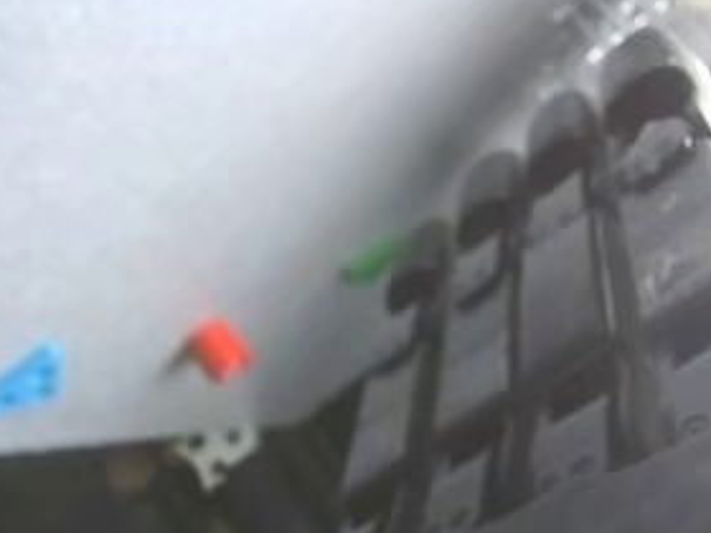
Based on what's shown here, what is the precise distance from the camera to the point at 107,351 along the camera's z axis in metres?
0.467

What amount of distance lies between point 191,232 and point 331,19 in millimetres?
128

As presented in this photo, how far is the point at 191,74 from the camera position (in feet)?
1.029

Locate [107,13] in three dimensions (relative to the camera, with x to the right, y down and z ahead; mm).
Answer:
(-71, -72, 266)

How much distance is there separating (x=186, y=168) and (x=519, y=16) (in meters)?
0.197

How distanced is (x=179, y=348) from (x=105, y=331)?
95 millimetres

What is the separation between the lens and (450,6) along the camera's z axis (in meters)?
0.395

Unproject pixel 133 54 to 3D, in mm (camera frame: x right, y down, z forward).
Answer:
(-69, -66, 287)

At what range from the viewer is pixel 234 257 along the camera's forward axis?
1.554 ft

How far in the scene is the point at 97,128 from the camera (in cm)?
30.6

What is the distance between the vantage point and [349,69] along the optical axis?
0.383m

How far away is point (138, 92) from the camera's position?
305 millimetres

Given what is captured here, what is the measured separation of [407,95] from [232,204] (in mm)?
106

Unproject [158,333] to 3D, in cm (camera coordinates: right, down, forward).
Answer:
(-11.2, 4.0, 49.5)

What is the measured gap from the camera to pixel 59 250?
354 mm

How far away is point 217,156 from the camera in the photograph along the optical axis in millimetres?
371
